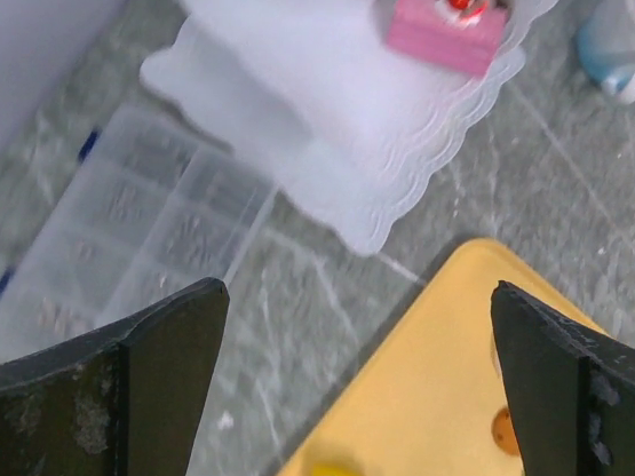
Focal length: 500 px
The way the yellow tray near (x=403, y=430) must go, vertically in the frame, to land at the pink cake is up.
Answer: to be horizontally centred in the photo, the pink cake moves left.
